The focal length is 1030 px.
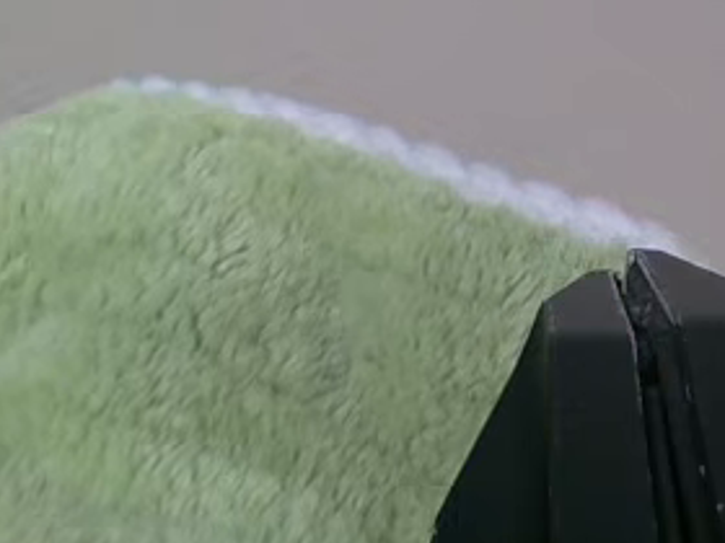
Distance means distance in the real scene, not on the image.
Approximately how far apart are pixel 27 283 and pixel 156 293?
1.8 centimetres

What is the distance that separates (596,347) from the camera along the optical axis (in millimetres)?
74

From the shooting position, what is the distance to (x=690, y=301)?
0.08m

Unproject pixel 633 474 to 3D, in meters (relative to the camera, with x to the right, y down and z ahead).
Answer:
(0.017, 0.013, 0.064)

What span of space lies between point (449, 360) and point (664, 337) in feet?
0.14

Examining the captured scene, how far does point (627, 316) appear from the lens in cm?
8.0

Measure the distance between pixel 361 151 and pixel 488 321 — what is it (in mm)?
31

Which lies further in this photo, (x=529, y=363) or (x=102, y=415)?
(x=102, y=415)

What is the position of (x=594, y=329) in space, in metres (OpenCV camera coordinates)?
(0.018, 0.004, 0.077)

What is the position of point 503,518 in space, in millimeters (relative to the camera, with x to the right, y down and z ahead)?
(9, 16, 65)

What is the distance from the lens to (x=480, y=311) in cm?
11.8

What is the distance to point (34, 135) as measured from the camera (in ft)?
0.48

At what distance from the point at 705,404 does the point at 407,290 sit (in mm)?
58

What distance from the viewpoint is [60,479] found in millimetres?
112

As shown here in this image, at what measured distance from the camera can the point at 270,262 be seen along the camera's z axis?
0.418ft

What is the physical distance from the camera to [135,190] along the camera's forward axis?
13.8cm

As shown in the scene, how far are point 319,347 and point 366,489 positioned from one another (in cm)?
1.9

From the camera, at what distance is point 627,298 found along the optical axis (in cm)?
8.5
